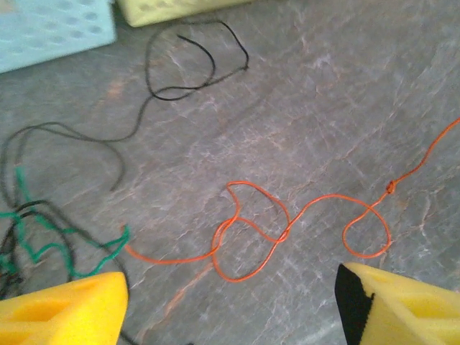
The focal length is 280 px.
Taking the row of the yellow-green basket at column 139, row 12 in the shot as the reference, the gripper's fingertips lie below it.
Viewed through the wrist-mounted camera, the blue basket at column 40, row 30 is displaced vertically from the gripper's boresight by 7.7 centimeters up.
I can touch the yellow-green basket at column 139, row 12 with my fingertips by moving 7.8 centimeters to the left, 9.1 centimeters up and 20.5 centimeters forward.
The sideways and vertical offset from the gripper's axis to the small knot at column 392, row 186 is 15.7 centimeters to the right and 5.8 centimeters down.
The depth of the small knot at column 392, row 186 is 27.3 centimeters.
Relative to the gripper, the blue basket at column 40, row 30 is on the left.
